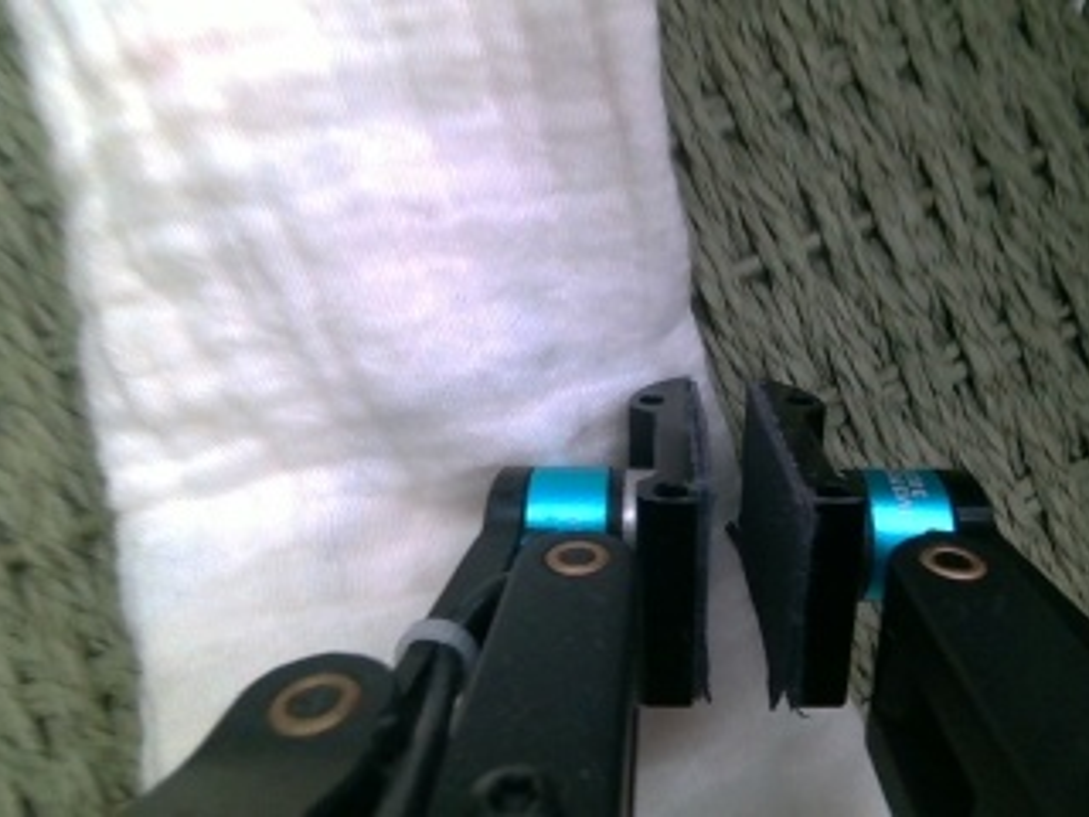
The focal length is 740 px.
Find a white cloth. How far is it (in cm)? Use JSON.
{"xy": [379, 233], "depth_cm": 10.9}
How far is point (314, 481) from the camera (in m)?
0.109
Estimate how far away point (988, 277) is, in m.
0.114
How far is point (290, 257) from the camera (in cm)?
10.8
